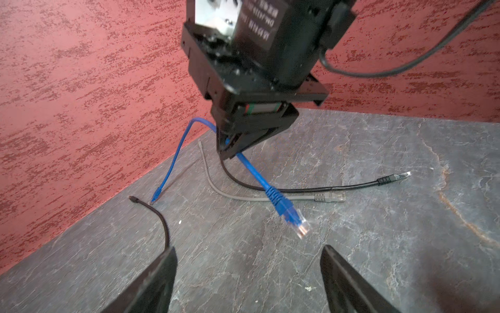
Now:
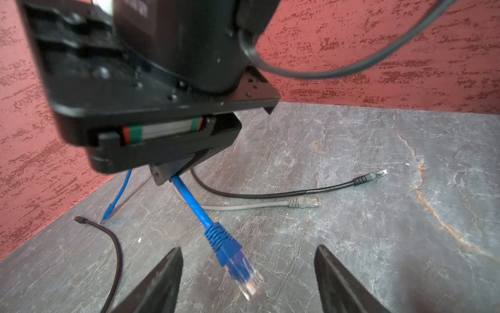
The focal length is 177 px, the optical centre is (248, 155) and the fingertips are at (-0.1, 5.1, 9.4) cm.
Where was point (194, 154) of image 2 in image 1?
[267, 130]
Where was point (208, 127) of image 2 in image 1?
[283, 110]
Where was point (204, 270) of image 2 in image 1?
[239, 249]
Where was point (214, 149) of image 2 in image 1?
[278, 129]
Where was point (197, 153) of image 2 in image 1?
[269, 129]
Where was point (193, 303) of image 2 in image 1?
[230, 273]
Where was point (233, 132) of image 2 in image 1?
[293, 117]
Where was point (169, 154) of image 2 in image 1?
[256, 126]
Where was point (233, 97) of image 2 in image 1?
[300, 90]
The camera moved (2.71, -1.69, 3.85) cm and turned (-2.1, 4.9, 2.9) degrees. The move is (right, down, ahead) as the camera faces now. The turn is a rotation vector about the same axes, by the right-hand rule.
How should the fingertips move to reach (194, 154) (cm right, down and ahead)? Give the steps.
In image 1: (267, 130)
Lens distortion: small
Without the rotation = (267, 130) rotated by (2.1, -4.9, -2.9) degrees = (250, 123)
Shift in x = 250 - 194 = 56 px
Pixels from centre = 250 - 248 = 2 px
Depth = (focal length * move right - pixels from centre * move ahead) / shift = (177 * 2.71 - 2 * 3.85) / 56 = (479.67 - 7.7) / 56 = 471.97 / 56 = 8.4 cm
Right of the camera = (x - centre x) * depth / focal length = (194 - 248) * 8.4 / 177 = -2.6 cm
Down from the camera = (y - centre y) * depth / focal length = (154 - 155) * 8.4 / 177 = 0.0 cm
From the fingertips = (right, down, depth) - fingertips = (-2.6, 0.0, 8.4) - (-0.1, 5.1, 9.4) = (-2.5, -5.1, -1.0) cm
Is that point where the fingertips would close? no
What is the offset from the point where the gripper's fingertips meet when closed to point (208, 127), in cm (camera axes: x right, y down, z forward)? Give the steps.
In image 1: (283, 110)
Lens distortion: small
Without the rotation = (283, 110) rotated by (2.1, -4.9, -2.9) degrees = (265, 102)
Shift in x = 265 - 208 = 57 px
Pixels from centre = 265 - 248 = 17 px
Depth = (focal length * move right - pixels from centre * move ahead) / shift = (177 * 2.71 - 17 * 3.85) / 57 = (479.67 - 65.45) / 57 = 414.22 / 57 = 7.3 cm
Right of the camera = (x - centre x) * depth / focal length = (208 - 248) * 7.3 / 177 = -1.6 cm
Down from the camera = (y - centre y) * depth / focal length = (127 - 155) * 7.3 / 177 = -1.2 cm
From the fingertips = (right, down, depth) - fingertips = (-1.6, -1.2, 7.3) - (-0.1, 5.1, 9.4) = (-1.5, -6.3, -2.1) cm
Is that point where the fingertips would close? no
